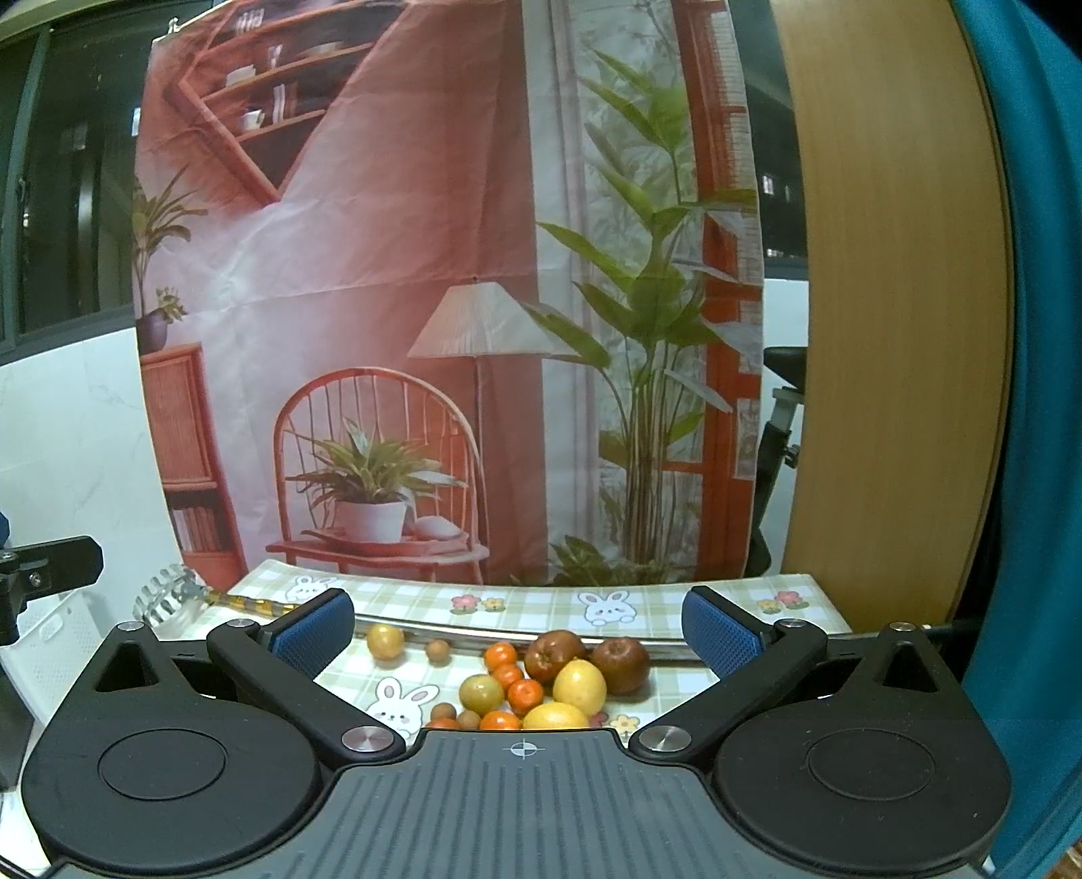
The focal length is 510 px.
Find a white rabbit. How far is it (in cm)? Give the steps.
Position in the image: (602, 608)
Opposite edges: (585, 609), (631, 607)
Size in the image = √((631 - 585)² + (609 - 607)²) = 46 px
Physical size ≈ 6.6 cm
Distance = focal length · physical size / size in the image = 510 · 6.6 / 46 = 73.2 cm
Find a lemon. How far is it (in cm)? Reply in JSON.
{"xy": [554, 715], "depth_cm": 43.1}
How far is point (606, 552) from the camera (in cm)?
93.6
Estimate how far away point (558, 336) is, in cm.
81.5
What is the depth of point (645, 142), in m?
0.695
